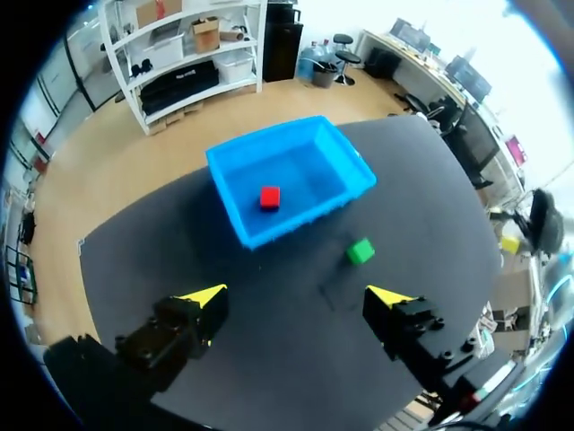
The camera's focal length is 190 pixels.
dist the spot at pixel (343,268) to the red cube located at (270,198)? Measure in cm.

roughly 16 cm

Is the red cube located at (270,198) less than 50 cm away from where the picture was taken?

yes

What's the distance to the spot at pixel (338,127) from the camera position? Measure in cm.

roughly 41 cm

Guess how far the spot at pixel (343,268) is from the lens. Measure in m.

roughly 0.30 m

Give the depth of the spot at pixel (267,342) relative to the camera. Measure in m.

roughly 0.24 m

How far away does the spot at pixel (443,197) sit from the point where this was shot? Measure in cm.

roughly 40 cm

